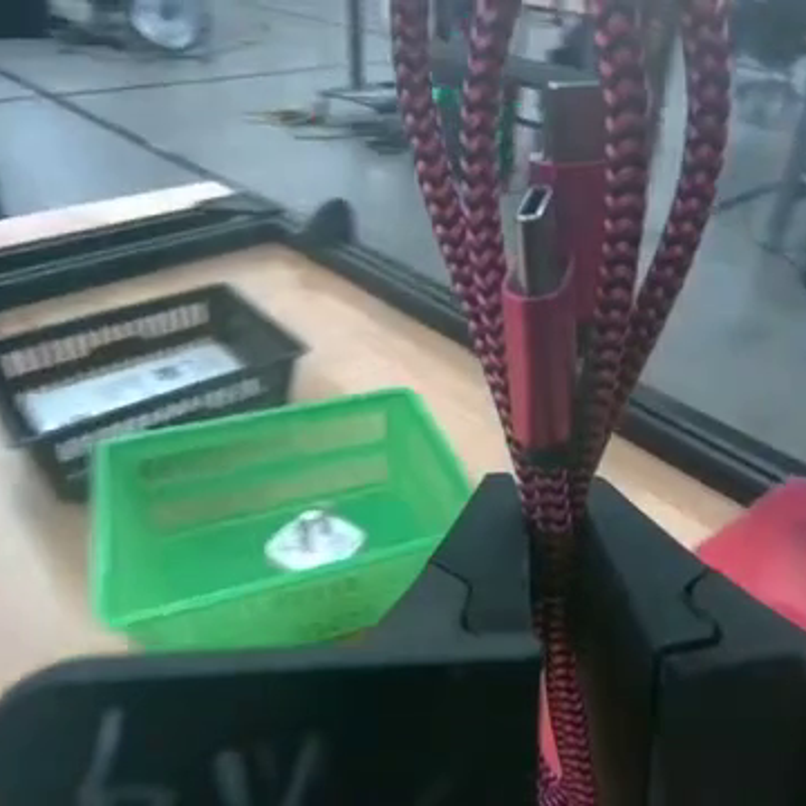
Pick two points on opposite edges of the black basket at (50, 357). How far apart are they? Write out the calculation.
True size ≈ 15.6 cm
Opposite edges: (5, 434), (261, 311)
Size in pixels = √((261 − 5)² + (434 − 311)²) = 284 px
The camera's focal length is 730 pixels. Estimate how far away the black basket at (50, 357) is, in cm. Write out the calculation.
Depth = focal length × true size / size in pixels = 730 × 15.6 / 284 = 40.1 cm
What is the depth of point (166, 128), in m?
3.841
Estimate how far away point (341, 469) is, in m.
0.388
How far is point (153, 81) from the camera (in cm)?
456.9
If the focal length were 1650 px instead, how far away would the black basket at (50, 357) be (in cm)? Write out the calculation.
Depth = focal length × true size / size in pixels = 1650 × 15.6 / 284 = 90.6 cm
